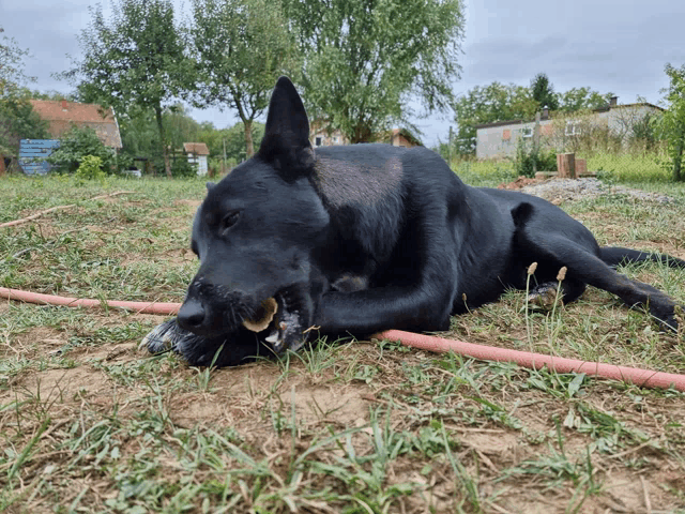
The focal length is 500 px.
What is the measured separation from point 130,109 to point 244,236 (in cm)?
2650

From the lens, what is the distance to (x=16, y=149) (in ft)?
134

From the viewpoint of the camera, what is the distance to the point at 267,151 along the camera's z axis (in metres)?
2.29

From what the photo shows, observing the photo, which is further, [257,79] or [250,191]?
[257,79]

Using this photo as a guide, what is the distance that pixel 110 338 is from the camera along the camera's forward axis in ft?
8.11

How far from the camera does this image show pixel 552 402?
5.62ft

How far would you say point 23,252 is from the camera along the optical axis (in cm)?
425

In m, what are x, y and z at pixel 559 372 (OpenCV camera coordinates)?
(0.84, 0.45, 1.93)

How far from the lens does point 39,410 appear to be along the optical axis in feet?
5.59

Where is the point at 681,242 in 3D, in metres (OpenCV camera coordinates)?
(3.34, -0.14, 4.92)

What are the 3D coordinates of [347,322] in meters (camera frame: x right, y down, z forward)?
(0.02, 0.29, 2.23)

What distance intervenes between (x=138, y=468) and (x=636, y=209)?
736 centimetres

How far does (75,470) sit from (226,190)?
4.03 ft

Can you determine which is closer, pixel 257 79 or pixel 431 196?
pixel 431 196

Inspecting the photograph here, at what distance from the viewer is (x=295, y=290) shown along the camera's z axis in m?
2.12

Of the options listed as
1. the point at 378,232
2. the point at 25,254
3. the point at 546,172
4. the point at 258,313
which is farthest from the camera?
the point at 546,172

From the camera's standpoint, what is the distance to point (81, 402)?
5.74 feet

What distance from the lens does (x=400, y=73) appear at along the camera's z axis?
24750 mm

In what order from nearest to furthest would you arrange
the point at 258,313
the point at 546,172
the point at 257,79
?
the point at 258,313 < the point at 546,172 < the point at 257,79

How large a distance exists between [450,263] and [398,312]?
0.40 metres

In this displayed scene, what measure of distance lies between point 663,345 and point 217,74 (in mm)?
26327

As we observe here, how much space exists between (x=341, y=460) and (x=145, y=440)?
60 centimetres

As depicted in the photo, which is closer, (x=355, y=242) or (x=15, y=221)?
(x=355, y=242)
